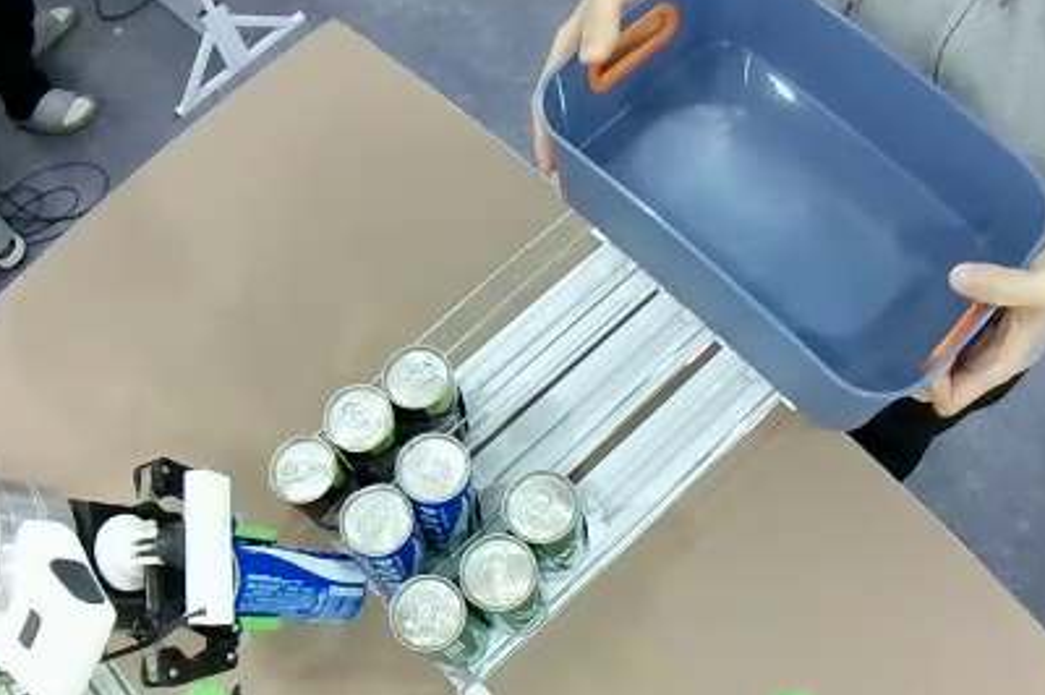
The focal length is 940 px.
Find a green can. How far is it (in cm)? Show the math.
Location: (500, 570)
Edges: (469, 600), (537, 566)
Size in pixels = √((537 - 469)² + (600 - 566)²) = 76 px
Physical size ≈ 5.0 cm
Distance = focal length · physical size / size in pixels = 940 · 5.0 / 76 = 61.8 cm
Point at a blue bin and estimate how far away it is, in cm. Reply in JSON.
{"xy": [785, 173], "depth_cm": 61.7}
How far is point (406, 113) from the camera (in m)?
0.921
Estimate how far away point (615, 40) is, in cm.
55.6
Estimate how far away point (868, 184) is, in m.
0.594
